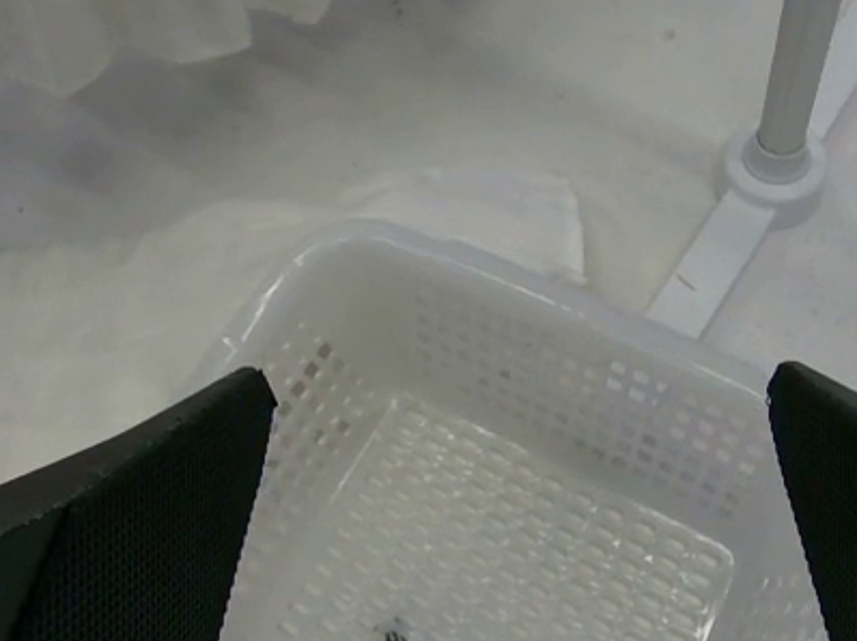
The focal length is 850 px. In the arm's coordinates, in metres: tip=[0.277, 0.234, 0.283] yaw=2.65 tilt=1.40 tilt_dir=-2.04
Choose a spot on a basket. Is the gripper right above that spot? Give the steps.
Basket: at (522, 553)
Going straight down, the gripper lands at: (583, 601)
Gap right in the image ≈ -0.028 m
Gap up in the image ≈ 0.020 m
Image right, in the arm's axes = (cos(yaw), sin(yaw)) = (cos(2.65), sin(2.65)) = (-0.882, 0.472)
Image up, in the arm's axes = (-sin(yaw), cos(yaw)) = (-0.472, -0.882)
Move = gap right × image right + gap up × image up = -0.028 × (-0.882, 0.472) + 0.020 × (-0.472, -0.882) = (0.015, -0.031) m
Goal = tip + move = (0.277, 0.234) + (0.015, -0.031) = (0.292, 0.203) m
Distance to move = √(0.015² + (-0.031)²) = 0.034 m
Lined up (within 0.02 m)? 0.034 ≥ 0.02, so no
